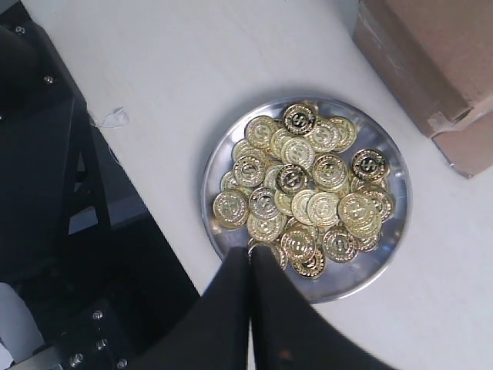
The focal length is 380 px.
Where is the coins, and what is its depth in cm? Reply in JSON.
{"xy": [307, 193], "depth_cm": 37.4}
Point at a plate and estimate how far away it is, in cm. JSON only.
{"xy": [372, 270], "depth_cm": 35.7}
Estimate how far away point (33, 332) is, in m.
0.369
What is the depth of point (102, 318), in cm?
36.9
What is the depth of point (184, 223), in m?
0.400
